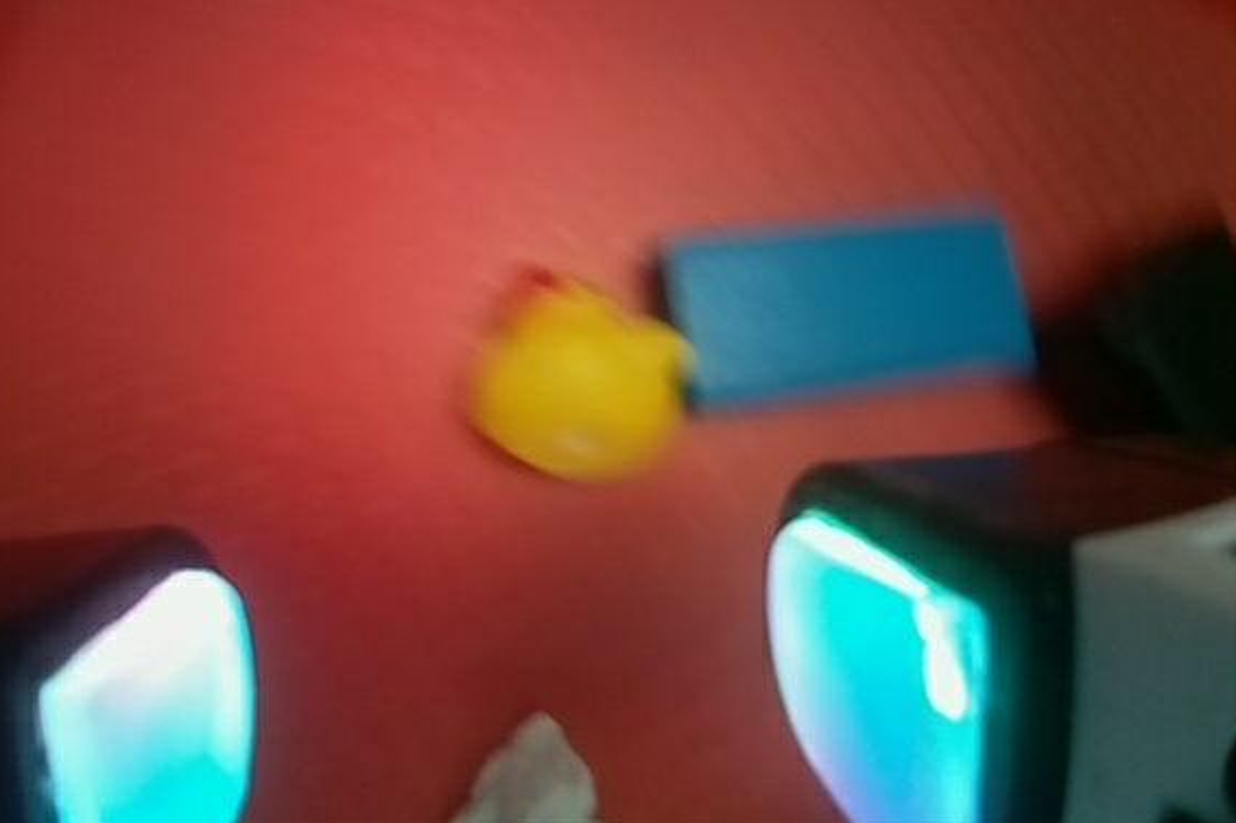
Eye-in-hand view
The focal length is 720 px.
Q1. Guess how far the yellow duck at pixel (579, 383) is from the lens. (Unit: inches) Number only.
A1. 4.8

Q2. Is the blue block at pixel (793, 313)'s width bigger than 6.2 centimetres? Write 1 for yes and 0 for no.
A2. 0

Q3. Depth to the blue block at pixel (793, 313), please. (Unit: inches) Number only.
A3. 4.9

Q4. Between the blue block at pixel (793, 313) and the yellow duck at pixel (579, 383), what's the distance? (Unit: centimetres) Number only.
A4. 4.0

